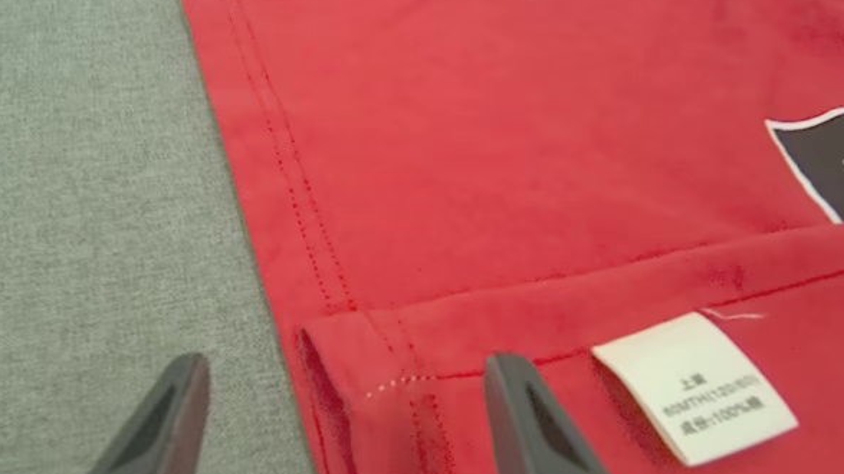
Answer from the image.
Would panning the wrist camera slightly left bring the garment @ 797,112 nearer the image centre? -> no
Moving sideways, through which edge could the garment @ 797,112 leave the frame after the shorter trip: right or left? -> right
